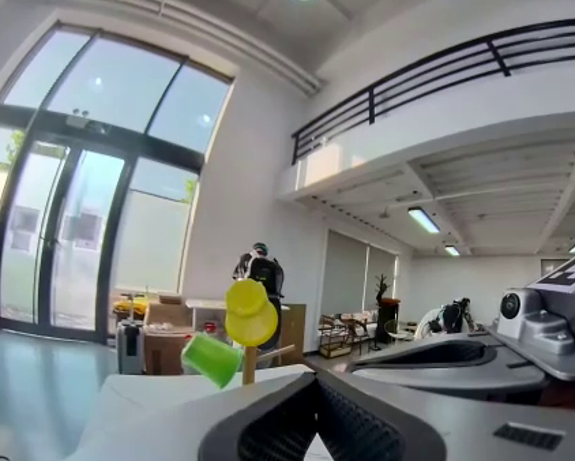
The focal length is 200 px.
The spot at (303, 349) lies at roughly 3.189 meters from the camera.
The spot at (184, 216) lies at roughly 2.814 meters from the camera.
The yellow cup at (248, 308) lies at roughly 0.208 meters from the camera.
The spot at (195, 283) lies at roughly 2.544 meters from the camera.
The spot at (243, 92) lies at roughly 3.301 meters from the camera.
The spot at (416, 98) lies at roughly 1.833 meters from the camera.
